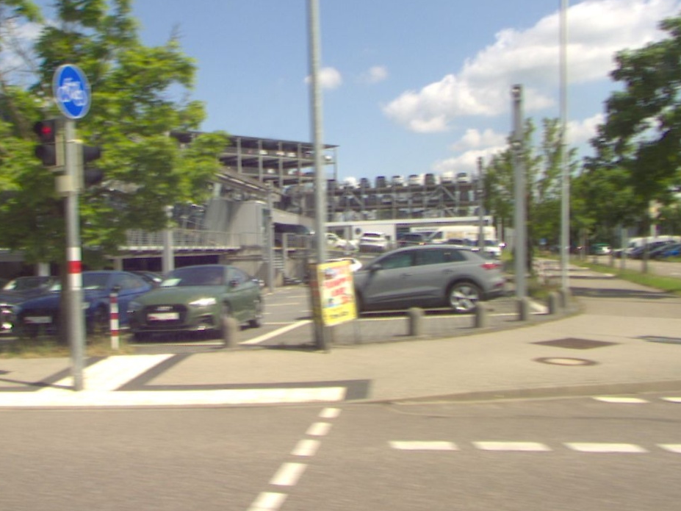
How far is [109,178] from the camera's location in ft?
33.6

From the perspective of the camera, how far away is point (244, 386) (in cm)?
849

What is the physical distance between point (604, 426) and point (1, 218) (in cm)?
887

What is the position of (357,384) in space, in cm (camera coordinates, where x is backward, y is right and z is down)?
(-861, 17, 145)

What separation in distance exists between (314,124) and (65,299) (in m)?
4.98

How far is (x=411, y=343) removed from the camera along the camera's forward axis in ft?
39.2

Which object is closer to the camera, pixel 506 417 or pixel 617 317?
pixel 506 417

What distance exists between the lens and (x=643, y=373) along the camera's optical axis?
31.0 ft

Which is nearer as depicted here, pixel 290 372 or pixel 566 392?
pixel 566 392

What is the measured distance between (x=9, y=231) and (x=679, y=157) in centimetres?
1955

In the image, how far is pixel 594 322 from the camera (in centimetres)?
1546

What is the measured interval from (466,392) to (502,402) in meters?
0.38

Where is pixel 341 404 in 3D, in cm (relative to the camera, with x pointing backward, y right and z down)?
(-771, 0, 151)

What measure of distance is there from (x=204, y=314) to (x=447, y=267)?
705 centimetres

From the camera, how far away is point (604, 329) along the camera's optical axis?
14.3 meters

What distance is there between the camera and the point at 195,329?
12.5 m

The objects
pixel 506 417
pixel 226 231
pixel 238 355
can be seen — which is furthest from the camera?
pixel 226 231

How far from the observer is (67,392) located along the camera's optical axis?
802cm

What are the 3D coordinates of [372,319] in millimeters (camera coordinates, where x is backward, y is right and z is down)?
(-17890, 695, 1489)

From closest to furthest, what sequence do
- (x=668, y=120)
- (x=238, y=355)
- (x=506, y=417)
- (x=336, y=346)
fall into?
1. (x=506, y=417)
2. (x=238, y=355)
3. (x=336, y=346)
4. (x=668, y=120)

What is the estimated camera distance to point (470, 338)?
499 inches

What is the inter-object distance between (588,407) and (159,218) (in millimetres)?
6291
